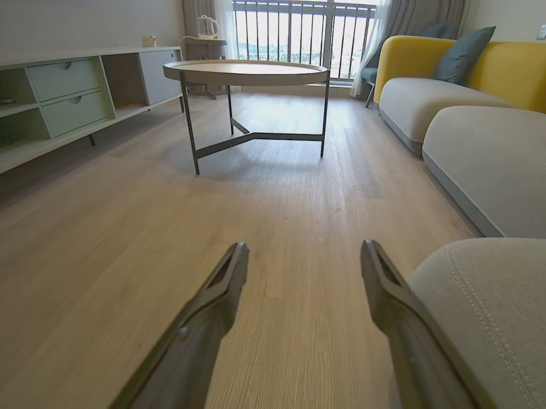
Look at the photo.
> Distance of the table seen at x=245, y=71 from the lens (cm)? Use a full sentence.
Looking through the camera, the table seen at x=245, y=71 is about 123.5 centimetres away.
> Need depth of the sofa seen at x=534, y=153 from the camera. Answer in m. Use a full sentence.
The depth of the sofa seen at x=534, y=153 is 0.706 metres.
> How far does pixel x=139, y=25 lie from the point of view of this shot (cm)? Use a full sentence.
From the viewpoint of this photo, pixel x=139, y=25 is 236.0 centimetres away.
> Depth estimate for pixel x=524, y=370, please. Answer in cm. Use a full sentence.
The camera sees pixel x=524, y=370 at a depth of 22.1 centimetres.
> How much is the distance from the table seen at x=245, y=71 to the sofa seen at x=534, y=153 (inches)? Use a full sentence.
The straight-line distance between the table seen at x=245, y=71 and the sofa seen at x=534, y=153 is 43.0 inches.
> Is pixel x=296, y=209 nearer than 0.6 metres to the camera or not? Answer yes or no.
No
